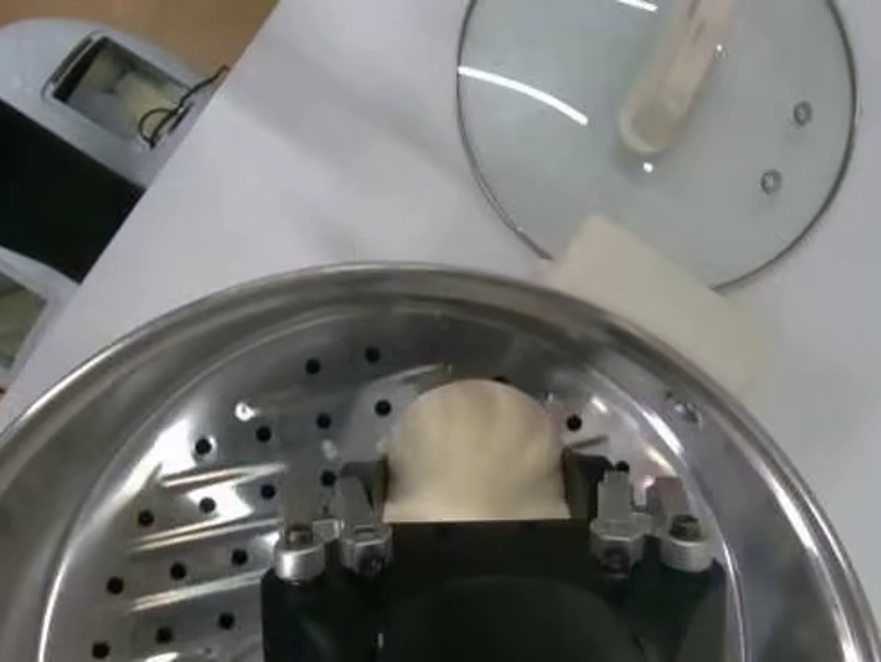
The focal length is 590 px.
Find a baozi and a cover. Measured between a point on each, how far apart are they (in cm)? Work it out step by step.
Baozi: at (471, 441), depth ≈ 22.2 cm
Cover: at (565, 144), depth ≈ 40.7 cm
Offset across the image ≈ 18.5 cm
Depth offset = 40.7 − 22.2 = 18.5 cm
Total distance = √(offset across the image² + depth offset²) = √(18.5² + 18.5²) = 26.2 cm
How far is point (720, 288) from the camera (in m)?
0.409
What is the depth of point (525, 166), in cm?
40.4
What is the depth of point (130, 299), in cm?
38.0
